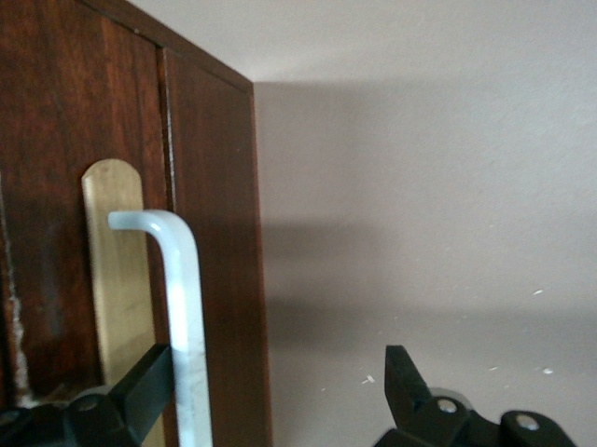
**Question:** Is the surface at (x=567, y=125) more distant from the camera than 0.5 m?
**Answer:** No

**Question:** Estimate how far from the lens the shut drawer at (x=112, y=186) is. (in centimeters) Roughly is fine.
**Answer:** 15 cm

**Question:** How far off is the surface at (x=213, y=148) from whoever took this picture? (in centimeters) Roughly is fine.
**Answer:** 23 cm

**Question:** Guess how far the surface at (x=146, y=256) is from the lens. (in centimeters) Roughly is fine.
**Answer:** 17 cm

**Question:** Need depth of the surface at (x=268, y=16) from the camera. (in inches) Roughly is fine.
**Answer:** 11 in

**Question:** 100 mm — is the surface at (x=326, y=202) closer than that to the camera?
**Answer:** No

